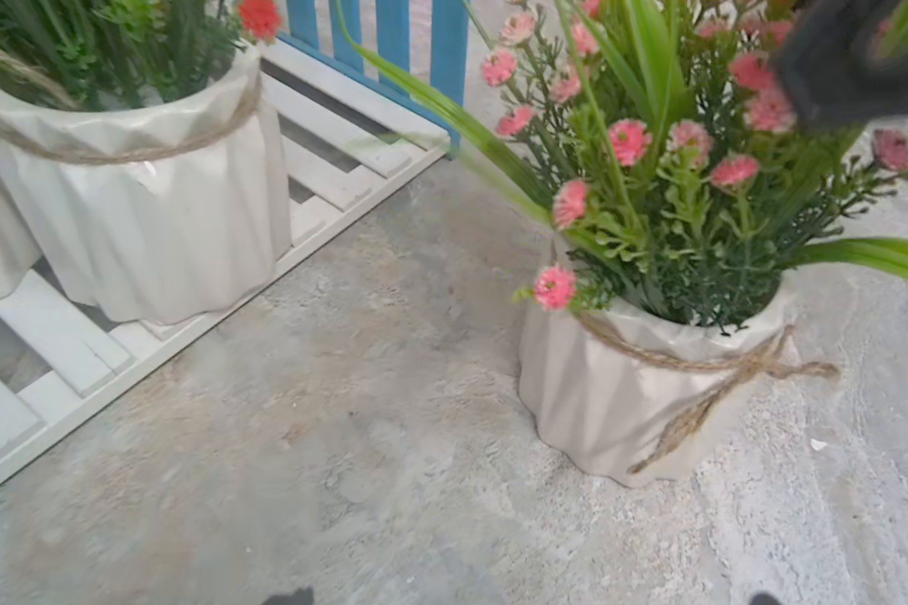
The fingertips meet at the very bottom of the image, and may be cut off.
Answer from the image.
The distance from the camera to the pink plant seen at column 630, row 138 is 0.146 metres.
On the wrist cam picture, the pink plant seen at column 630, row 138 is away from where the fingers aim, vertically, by 0.045 metres up.
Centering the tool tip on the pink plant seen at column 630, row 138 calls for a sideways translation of 0.024 metres to the right.
